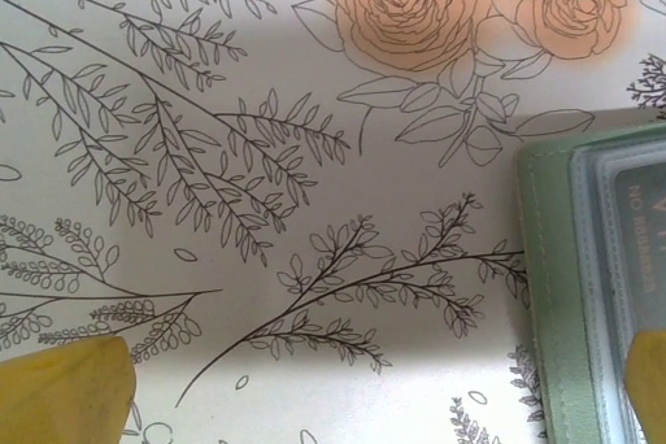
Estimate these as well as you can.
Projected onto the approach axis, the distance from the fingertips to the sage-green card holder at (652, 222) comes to 3.2 centimetres.
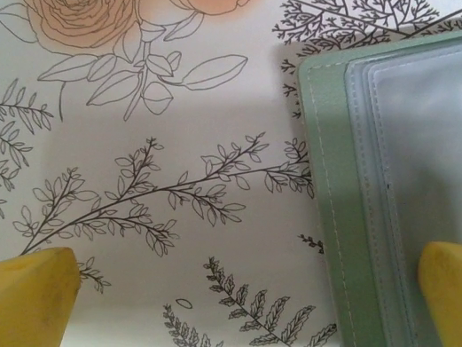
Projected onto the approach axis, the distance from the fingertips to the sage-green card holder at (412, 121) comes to 2.1 centimetres.
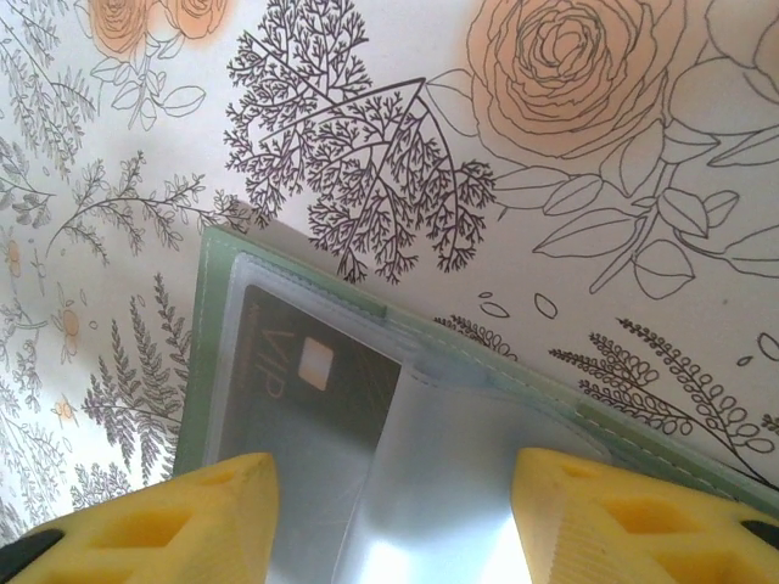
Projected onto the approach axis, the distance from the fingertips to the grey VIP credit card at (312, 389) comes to 2.5 centimetres.
